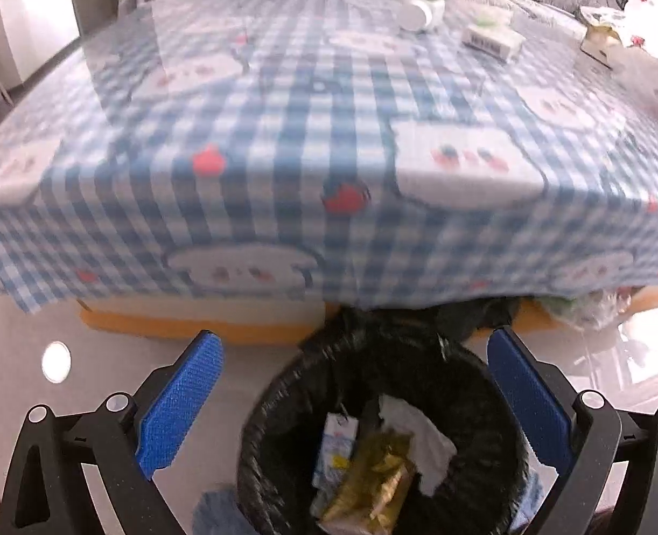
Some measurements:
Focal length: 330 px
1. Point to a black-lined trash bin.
(271, 434)
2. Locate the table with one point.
(303, 132)
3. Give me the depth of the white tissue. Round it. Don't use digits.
thirty-eight centimetres
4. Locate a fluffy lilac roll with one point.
not in this picture
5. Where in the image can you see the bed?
not visible
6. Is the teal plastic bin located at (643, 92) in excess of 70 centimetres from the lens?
teal plastic bin not visible
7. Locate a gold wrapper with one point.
(376, 483)
